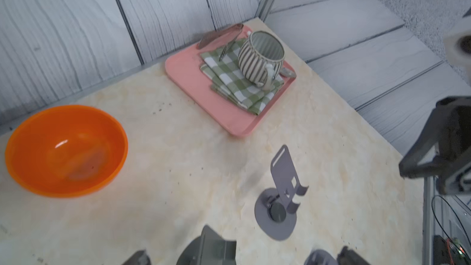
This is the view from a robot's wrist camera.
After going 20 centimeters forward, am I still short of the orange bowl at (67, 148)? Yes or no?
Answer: no
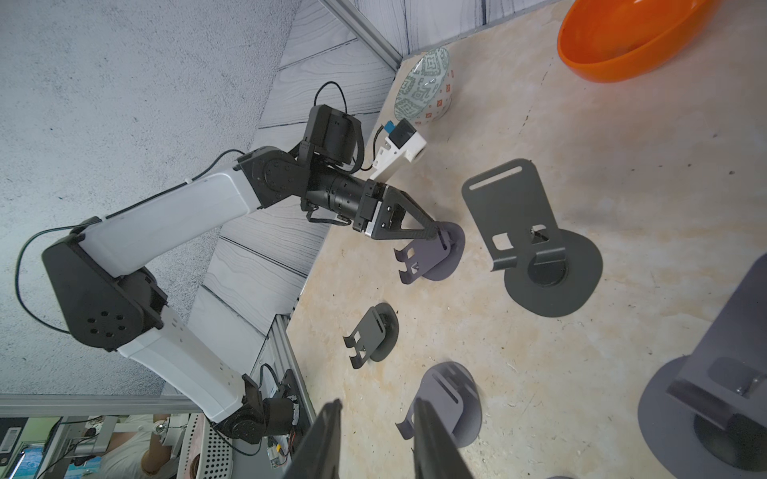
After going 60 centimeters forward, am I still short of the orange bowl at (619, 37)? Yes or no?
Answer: no
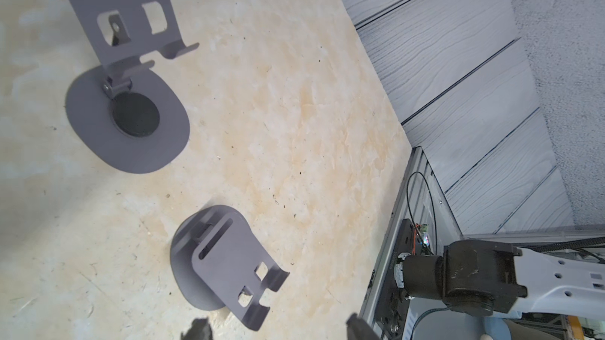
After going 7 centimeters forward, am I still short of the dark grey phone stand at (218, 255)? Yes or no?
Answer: yes
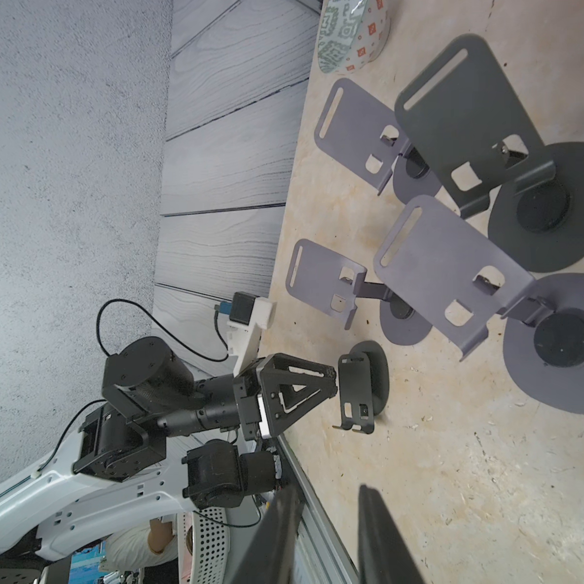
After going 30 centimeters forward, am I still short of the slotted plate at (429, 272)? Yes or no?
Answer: no
